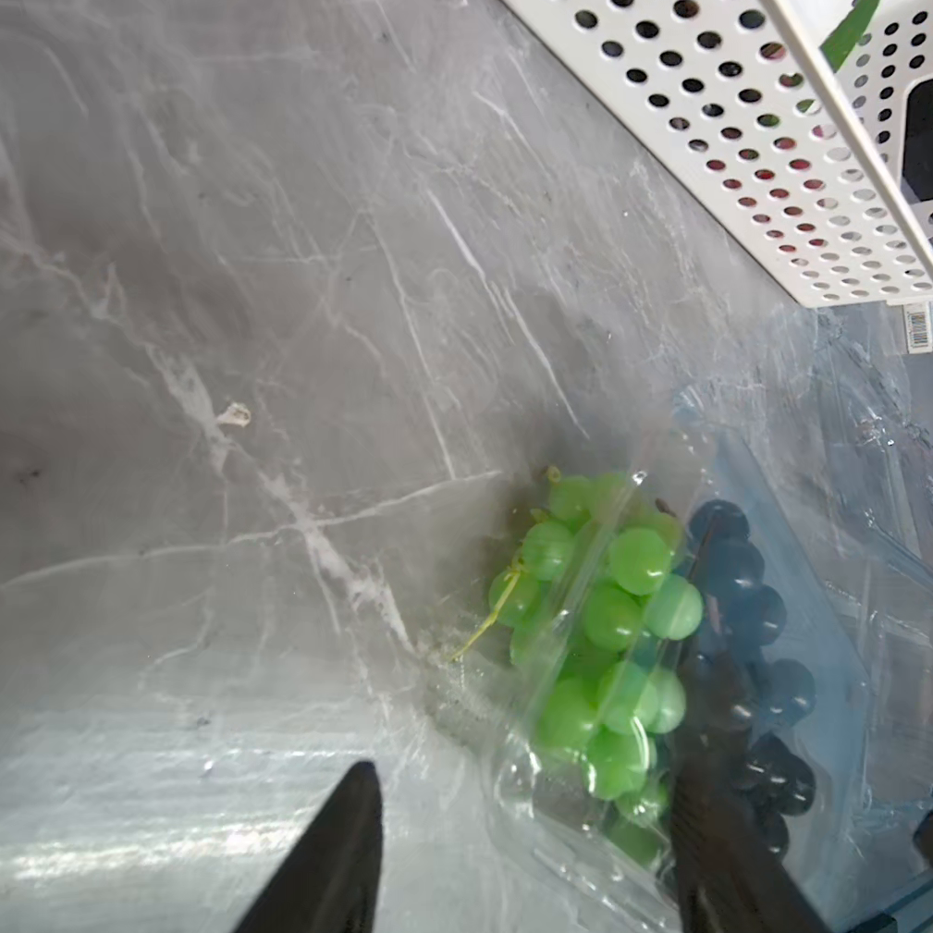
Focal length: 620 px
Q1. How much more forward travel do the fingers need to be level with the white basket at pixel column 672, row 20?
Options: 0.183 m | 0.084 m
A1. 0.183 m

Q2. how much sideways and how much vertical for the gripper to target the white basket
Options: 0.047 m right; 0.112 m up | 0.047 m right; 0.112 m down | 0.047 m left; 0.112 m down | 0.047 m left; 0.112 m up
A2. 0.047 m right; 0.112 m up

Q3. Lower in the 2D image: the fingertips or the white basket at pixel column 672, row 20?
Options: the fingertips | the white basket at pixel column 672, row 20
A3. the fingertips

